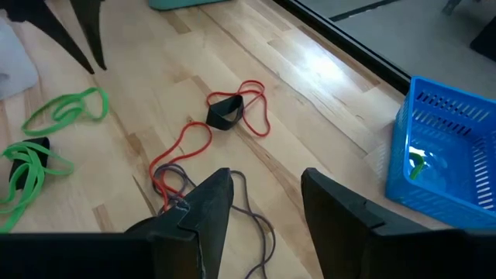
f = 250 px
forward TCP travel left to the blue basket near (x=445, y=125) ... 20cm
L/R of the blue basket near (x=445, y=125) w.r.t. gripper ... right
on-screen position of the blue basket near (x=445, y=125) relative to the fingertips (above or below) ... above
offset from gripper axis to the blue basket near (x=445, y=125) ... 23cm to the right, 4cm down
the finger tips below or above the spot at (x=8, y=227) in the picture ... above
